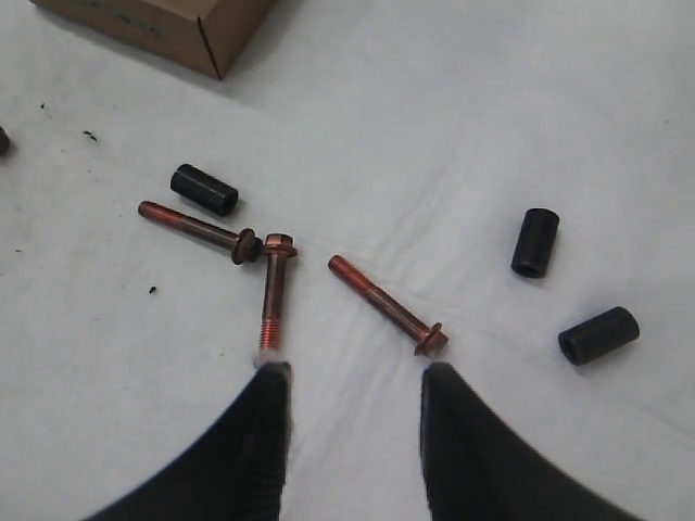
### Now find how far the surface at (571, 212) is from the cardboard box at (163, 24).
252 mm

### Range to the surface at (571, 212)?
294 mm

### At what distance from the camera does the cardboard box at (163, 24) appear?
299 mm

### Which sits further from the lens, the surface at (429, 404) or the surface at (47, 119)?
the surface at (47, 119)

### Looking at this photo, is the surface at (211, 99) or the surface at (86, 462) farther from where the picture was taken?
the surface at (211, 99)

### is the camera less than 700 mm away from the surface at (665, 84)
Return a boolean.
true

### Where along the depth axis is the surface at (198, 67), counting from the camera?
327 mm

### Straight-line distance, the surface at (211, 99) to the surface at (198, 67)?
22 mm

